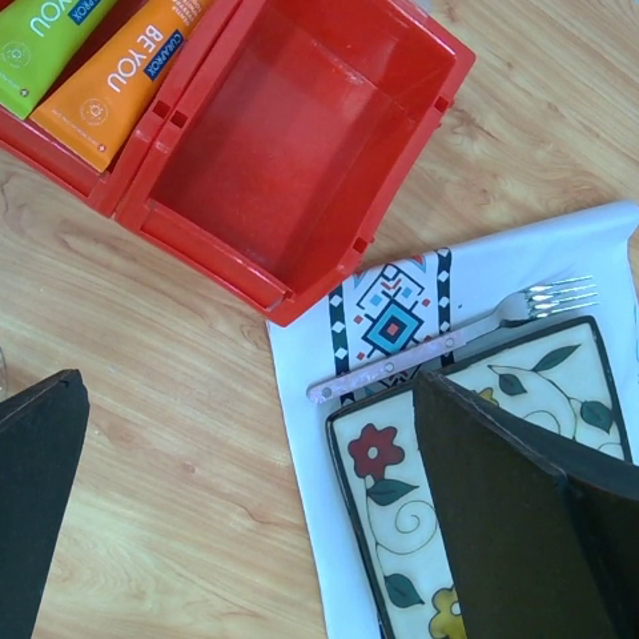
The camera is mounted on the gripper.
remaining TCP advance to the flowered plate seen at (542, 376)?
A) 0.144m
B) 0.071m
A

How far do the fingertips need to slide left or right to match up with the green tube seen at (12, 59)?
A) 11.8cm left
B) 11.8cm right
A

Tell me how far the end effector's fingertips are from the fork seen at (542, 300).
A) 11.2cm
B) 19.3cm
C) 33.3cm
C

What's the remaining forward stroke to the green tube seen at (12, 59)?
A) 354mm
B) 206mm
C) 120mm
B

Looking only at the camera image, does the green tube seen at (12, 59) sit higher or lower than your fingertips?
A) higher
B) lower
A

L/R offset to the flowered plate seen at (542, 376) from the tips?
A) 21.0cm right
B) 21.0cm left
A

